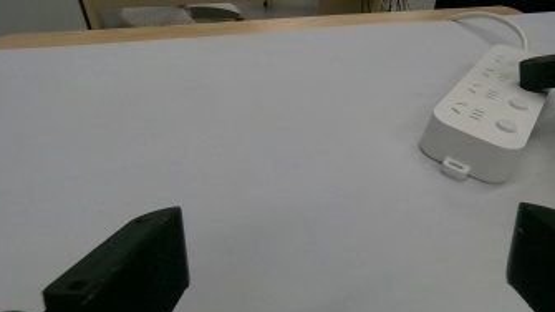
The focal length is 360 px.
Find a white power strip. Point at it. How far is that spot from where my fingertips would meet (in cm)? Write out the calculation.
Where the fingertips would meet: at (340, 223), depth ≈ 11.4 cm
White power strip: at (486, 112), depth ≈ 26.4 cm
Ahead = object depth − fingertip depth = 26.4 − 11.4 = 15.0 cm
Right of the fingertips ≈ 12.0 cm
Down from the fingertips ≈ -7.2 cm
Straight-line distance = √(ahead² + right² + down²) = √(15.0² + 12.0² + (-7.2)²) = 20.5 cm
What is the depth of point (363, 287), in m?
0.19
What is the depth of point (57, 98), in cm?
27.8
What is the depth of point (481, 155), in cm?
24.3
